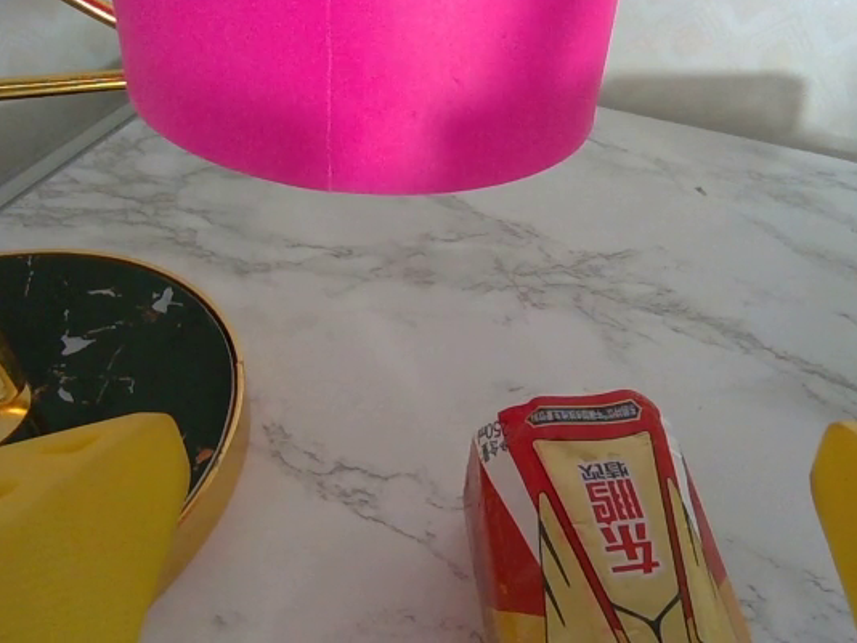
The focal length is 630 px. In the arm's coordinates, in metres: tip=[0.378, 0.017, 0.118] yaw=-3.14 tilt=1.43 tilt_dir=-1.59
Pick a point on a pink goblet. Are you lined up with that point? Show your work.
Pink goblet: at (368, 18)
Spot straight below the gripper: below the image
Error right in the image ≈ -0.025 m
Error up in the image ≈ 0.023 m
Image right, in the arm's axes = (cos(yaw), sin(yaw)) = (cos(-3.14), sin(-3.14)) = (-1.000, -0.002)
Image up, in the arm's axes = (-sin(yaw), cos(yaw)) = (0.002, -1.000)
Move = error right * image right + error up * image up = -0.025 * (-1.000, -0.002) + 0.023 * (0.002, -1.000) = (0.025, -0.023) m
Target = tip + move = (0.378, 0.017) + (0.025, -0.023) = (0.403, -0.006) m
Length of the move = sqrt(0.025^2 + (-0.023)^2) = 0.034 m
Lined up (within 0.02 m)? 0.034 >= 0.02, so no
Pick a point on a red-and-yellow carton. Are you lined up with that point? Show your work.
Red-and-yellow carton: at (599, 537)
Spot straight below the gripper: below the image
Error right in the image ≈ 0.031 m
Error up in the image ≈ 0.016 m
Image right, in the arm's axes = (cos(yaw), sin(yaw)) = (cos(-3.14), sin(-3.14)) = (-1.000, -0.002)
Image up, in the arm's axes = (-sin(yaw), cos(yaw)) = (0.002, -1.000)
Move = error right * image right + error up * image up = 0.031 * (-1.000, -0.002) + 0.016 * (0.002, -1.000) = (-0.031, -0.016) m
Target = tip + move = (0.378, 0.017) + (-0.031, -0.016) = (0.347, 0.001) m
Length of the move = sqrt((-0.031)^2 + (-0.016)^2) = 0.035 m
Lined up (within 0.02 m)? 0.035 >= 0.02, so no
